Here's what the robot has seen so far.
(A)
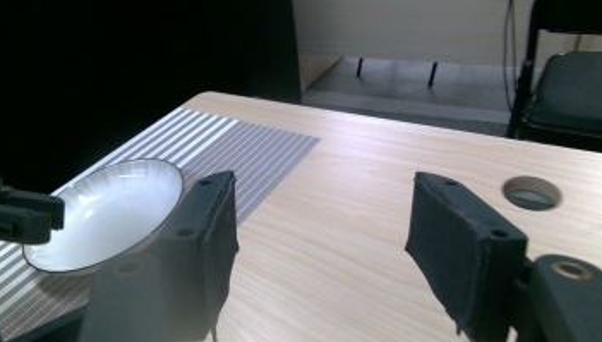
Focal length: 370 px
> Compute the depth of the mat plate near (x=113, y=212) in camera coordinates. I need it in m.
0.446
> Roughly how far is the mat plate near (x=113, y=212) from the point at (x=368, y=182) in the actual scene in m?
0.306
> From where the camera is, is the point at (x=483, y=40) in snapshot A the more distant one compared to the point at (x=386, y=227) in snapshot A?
Yes.
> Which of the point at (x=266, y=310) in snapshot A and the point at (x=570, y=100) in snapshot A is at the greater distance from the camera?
point at (x=570, y=100) in snapshot A
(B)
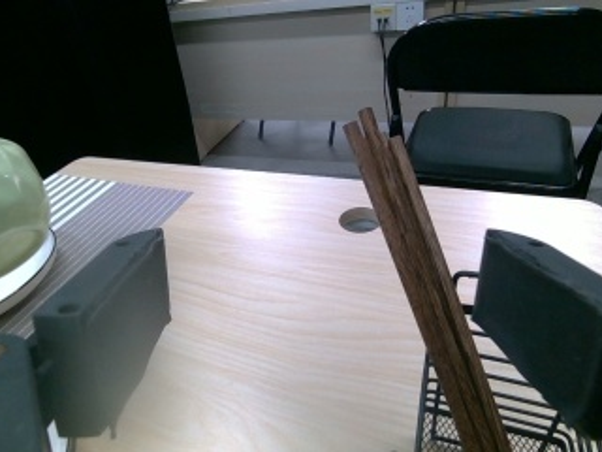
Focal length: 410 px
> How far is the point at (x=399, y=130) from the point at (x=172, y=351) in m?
0.854
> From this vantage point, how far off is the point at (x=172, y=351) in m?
0.363
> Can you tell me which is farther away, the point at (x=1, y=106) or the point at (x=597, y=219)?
point at (x=1, y=106)
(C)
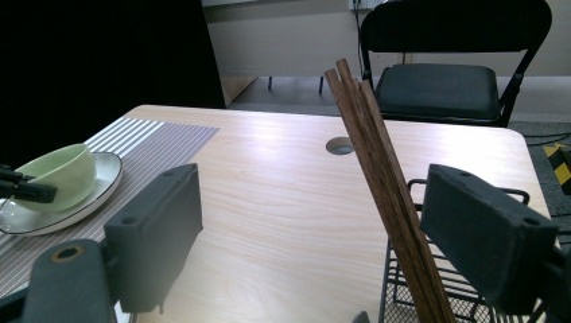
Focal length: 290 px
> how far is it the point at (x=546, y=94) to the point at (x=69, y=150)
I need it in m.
2.101
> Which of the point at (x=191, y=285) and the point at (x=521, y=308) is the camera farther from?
point at (x=191, y=285)
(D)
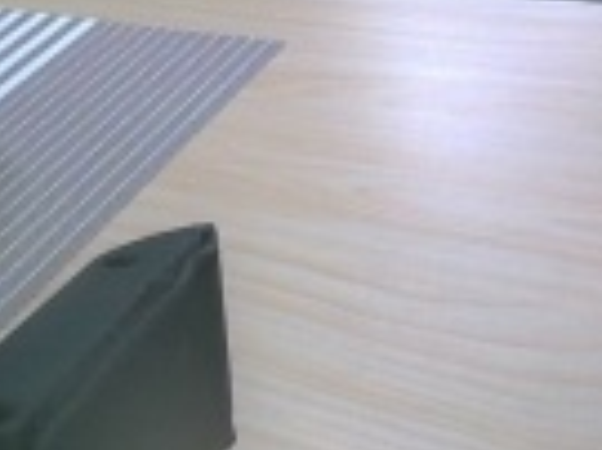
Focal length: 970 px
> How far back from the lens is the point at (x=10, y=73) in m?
0.638
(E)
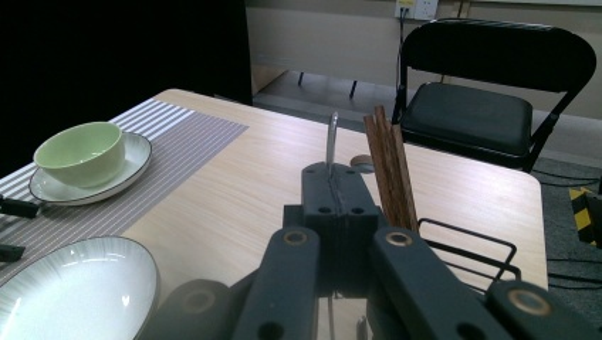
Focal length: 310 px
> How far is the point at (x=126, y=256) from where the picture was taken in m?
0.362
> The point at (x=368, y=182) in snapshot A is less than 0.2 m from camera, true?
No.
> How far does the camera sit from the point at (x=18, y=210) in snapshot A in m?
0.247
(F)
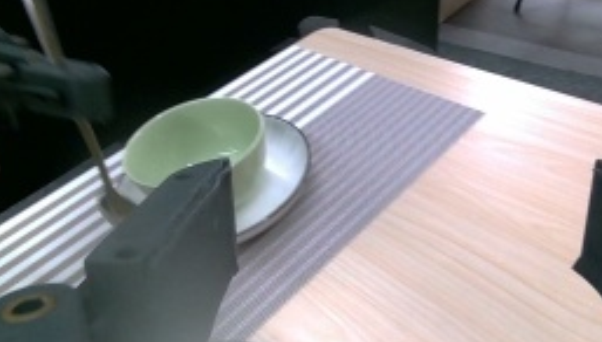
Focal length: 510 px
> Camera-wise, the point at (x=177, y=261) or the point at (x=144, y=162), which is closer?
point at (x=177, y=261)
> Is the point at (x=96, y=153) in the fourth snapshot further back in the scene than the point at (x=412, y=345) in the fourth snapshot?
Yes.
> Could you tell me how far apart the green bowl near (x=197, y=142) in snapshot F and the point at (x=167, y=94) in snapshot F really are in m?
1.116
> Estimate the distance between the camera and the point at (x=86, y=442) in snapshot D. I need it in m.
0.075
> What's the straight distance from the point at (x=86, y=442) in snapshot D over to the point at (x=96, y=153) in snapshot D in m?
0.481
